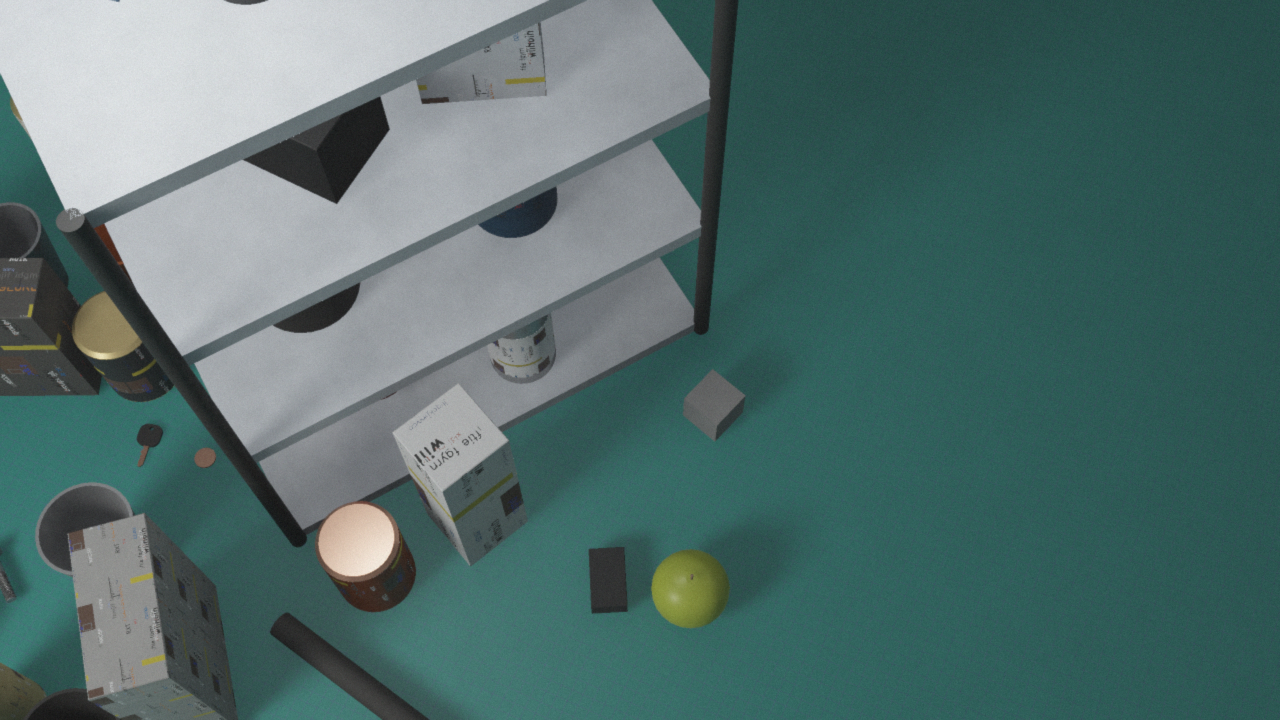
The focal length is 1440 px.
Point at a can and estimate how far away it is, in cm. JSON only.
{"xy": [365, 556], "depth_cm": 125.4}
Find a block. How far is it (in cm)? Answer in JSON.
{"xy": [713, 405], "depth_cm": 138.7}
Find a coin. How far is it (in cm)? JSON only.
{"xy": [205, 457], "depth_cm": 140.9}
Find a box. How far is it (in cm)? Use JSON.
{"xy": [463, 473], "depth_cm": 117.7}
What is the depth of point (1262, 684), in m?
1.314
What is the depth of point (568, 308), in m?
1.459
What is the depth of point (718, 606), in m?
1.297
